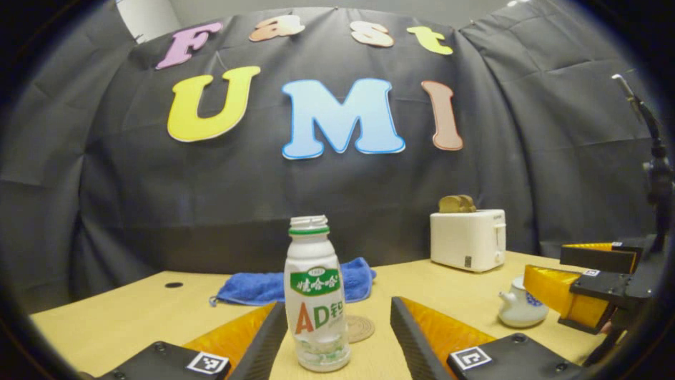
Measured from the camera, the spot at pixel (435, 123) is 71.9 cm away.
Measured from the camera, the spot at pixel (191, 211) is 60.3 cm away.
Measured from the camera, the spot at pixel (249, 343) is 8.4 cm away.
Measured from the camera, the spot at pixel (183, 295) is 41.6 cm away.
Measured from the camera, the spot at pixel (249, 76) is 67.4 cm away.
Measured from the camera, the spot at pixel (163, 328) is 24.5 cm away.
